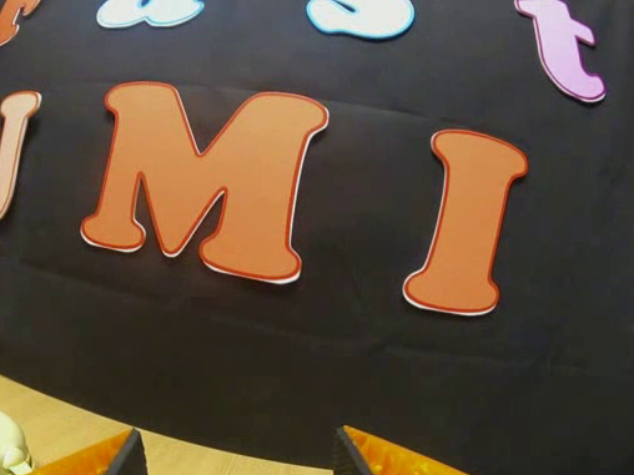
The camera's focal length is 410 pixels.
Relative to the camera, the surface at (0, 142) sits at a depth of 55.6 cm.
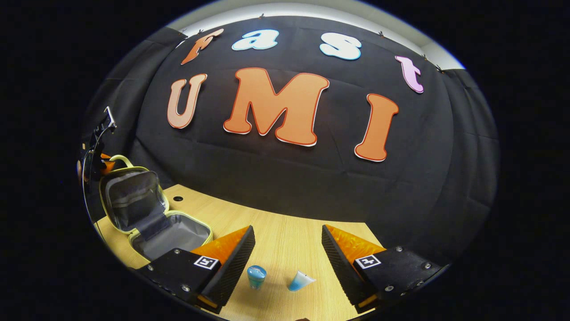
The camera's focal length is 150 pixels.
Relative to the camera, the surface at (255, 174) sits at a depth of 55.9 cm.
